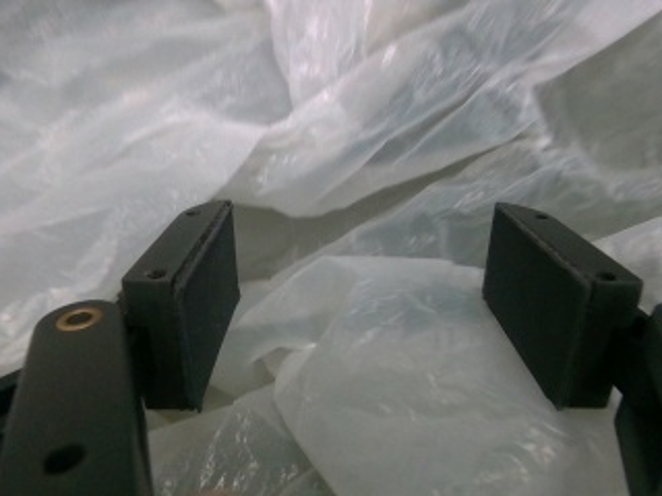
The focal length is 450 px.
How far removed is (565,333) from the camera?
81mm

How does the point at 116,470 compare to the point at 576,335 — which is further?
the point at 576,335

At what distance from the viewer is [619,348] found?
7.7 cm

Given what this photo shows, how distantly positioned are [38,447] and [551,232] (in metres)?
0.093

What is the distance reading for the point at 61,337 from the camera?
0.068m

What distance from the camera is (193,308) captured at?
81 mm

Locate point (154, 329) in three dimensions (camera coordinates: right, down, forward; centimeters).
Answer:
(-3.0, 1.4, 7.6)

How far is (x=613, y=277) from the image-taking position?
76 millimetres

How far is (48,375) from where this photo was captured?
0.061 meters

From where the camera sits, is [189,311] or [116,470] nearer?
[116,470]

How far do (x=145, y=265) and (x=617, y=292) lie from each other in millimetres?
81

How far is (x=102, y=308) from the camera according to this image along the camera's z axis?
0.247 ft

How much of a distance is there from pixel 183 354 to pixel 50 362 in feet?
0.066

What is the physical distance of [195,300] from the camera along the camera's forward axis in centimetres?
8.2

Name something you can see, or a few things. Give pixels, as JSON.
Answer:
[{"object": "bag", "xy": [396, 373]}]

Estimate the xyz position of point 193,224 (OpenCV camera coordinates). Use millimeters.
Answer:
(-29, -5, 96)
